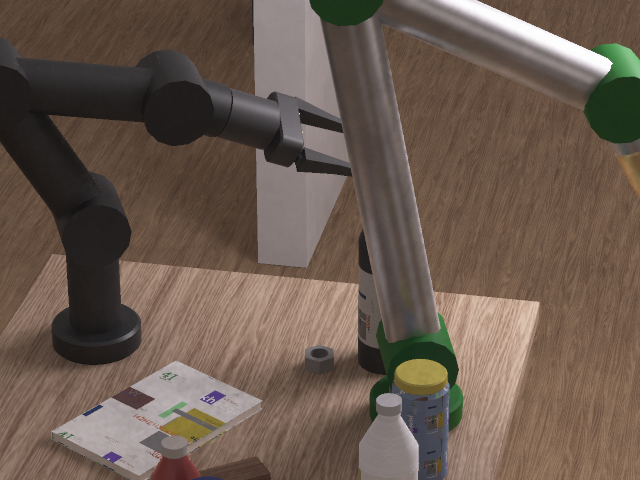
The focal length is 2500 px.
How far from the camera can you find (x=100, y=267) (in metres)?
3.323

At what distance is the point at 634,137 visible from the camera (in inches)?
121.86

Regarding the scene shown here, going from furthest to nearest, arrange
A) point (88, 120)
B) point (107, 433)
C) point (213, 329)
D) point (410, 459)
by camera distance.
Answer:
point (88, 120) > point (213, 329) > point (107, 433) > point (410, 459)

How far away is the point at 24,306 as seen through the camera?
3506 millimetres

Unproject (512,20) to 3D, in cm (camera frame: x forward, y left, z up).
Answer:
(302.3, -23.3, 26.5)

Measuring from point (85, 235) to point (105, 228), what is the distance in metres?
0.028

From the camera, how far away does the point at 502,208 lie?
17.324 feet

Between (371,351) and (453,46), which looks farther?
(371,351)

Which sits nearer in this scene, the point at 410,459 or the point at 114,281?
the point at 410,459

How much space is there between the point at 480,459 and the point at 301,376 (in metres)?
0.304

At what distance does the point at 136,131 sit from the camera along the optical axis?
221.07 inches

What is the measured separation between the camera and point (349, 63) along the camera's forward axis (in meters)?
2.965

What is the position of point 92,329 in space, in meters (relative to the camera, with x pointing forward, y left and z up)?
(3.365, 0.306, -0.120)

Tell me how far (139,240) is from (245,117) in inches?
75.83

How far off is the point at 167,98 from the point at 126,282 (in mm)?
449

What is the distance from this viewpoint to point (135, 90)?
3.205m

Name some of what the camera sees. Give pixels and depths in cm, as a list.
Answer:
- nut [319,359]: 333.6 cm
- book [155,416]: 322.8 cm

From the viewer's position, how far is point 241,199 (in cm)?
532.2
